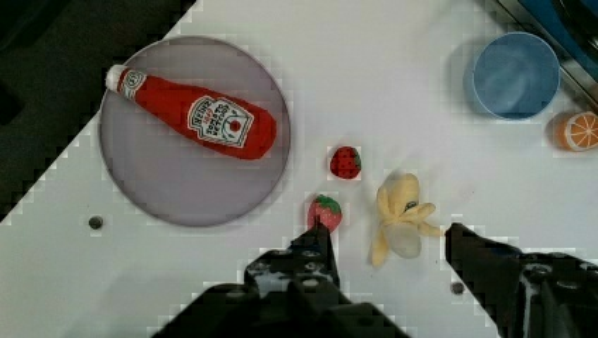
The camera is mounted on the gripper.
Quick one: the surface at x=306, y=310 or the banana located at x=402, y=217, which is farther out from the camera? The banana located at x=402, y=217.
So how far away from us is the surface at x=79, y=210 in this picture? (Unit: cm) 57.3 centimetres.
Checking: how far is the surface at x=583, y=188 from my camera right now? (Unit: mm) 586 millimetres.
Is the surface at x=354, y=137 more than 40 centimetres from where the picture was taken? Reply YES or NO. YES.
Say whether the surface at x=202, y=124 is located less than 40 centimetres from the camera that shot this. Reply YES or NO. NO.
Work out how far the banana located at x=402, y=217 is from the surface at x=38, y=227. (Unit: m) 0.472 metres.
